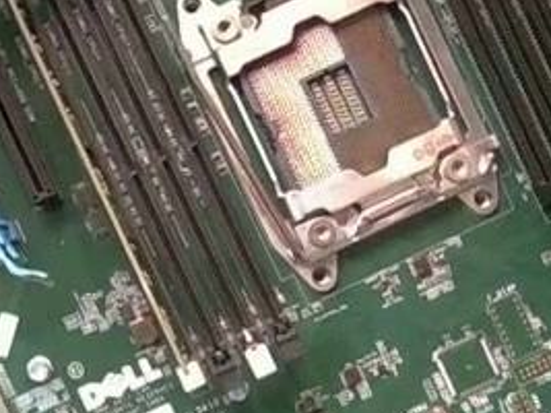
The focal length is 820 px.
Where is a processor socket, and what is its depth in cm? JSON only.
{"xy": [349, 126], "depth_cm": 25.5}
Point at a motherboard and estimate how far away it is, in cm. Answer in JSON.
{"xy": [147, 188], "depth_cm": 25.3}
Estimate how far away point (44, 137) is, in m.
0.259
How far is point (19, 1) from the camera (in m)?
0.232
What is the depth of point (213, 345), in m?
0.255
